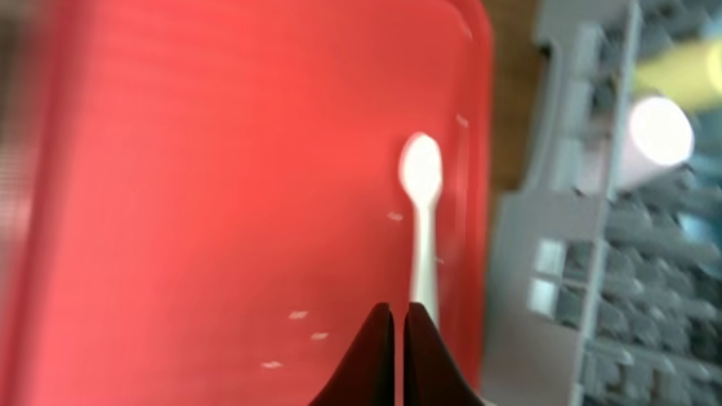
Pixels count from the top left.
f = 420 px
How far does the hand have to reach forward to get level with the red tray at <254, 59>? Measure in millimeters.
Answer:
217mm
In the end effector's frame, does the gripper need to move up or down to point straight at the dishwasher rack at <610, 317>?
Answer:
down
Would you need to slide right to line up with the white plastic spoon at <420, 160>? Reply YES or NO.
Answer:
YES
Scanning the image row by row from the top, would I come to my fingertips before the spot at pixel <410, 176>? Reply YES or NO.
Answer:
NO
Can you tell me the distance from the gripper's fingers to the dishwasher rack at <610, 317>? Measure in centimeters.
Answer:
38cm
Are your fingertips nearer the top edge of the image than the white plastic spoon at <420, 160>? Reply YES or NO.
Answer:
NO
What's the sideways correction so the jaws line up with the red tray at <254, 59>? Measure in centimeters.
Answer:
left 10cm
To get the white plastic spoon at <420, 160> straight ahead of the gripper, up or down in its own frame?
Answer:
down
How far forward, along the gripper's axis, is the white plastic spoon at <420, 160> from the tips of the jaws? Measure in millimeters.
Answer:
225mm
